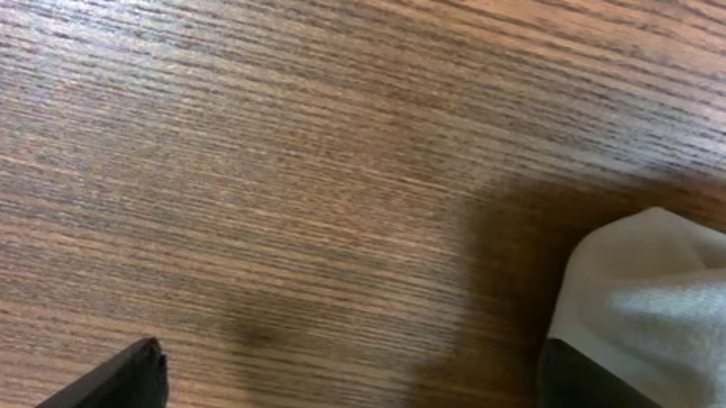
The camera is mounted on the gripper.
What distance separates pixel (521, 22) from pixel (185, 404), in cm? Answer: 12.2 centimetres
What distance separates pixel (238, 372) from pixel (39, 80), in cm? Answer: 8.2 centimetres
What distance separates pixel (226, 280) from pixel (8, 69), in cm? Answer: 6.6 centimetres
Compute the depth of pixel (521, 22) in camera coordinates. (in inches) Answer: 4.3 inches
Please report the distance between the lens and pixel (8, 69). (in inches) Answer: 4.1 inches
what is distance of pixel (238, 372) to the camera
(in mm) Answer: 128 millimetres
